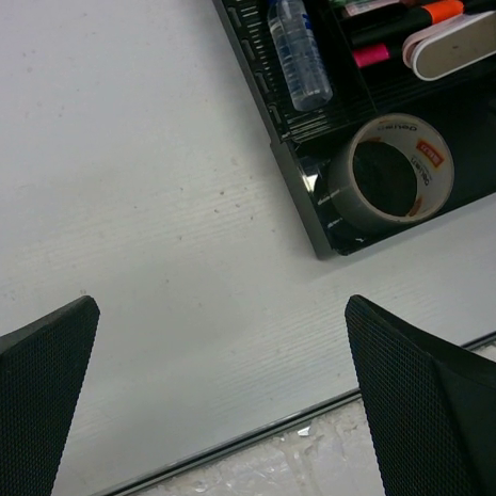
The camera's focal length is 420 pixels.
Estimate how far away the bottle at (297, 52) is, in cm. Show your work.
Real size ~ 3.1 cm
Opposite edges: (279, 58), (317, 46)
Apparent size = sqrt((317 - 279)**2 + (58 - 46)**2) = 40 px
Depth = focal length * real size / apparent size = 420 * 3.1 / 40 = 32.5 cm
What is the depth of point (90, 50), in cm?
34.1
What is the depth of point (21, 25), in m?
0.337
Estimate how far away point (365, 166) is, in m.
0.353
